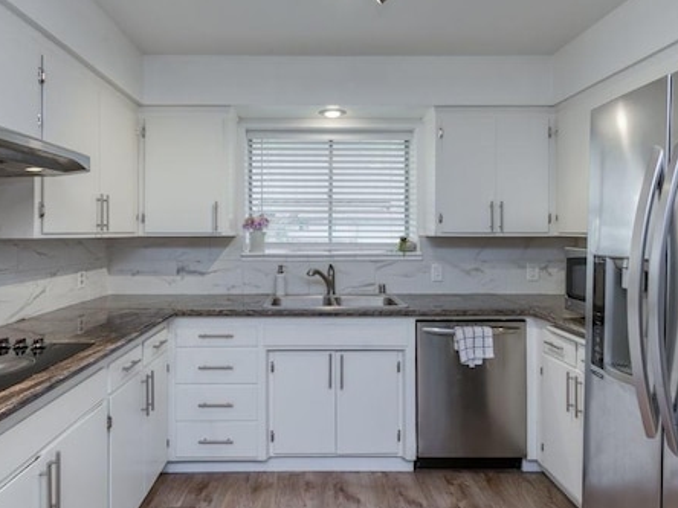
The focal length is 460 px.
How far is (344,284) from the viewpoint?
10.5ft

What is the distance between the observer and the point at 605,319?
1.60m

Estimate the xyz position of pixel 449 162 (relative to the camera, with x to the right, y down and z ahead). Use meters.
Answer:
(0.69, -0.59, 2.92)

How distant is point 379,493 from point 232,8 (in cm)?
258

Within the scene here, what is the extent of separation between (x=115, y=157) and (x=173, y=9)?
85 centimetres

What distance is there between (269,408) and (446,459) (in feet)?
3.40

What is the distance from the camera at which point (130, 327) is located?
6.70 feet

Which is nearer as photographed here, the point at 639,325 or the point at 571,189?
the point at 639,325

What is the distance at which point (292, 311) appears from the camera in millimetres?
2535

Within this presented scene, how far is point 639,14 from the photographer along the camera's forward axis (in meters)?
2.17

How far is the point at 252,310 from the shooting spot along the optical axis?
2530 mm

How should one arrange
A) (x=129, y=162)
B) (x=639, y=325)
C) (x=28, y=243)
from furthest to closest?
(x=129, y=162), (x=28, y=243), (x=639, y=325)

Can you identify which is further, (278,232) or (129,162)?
(278,232)

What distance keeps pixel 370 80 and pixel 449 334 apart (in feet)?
5.32

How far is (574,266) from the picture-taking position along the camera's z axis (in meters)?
2.47

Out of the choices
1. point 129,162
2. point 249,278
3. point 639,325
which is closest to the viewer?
point 639,325

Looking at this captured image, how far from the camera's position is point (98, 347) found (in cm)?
169

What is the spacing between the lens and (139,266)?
309 centimetres

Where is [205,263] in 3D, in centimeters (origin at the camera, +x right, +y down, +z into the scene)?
(-94, 6, 313)

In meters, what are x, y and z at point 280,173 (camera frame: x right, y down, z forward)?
(-0.44, -0.60, 3.30)

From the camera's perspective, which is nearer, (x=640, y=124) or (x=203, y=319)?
(x=640, y=124)

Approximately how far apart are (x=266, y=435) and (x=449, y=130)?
214 centimetres

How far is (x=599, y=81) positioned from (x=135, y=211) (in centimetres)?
272
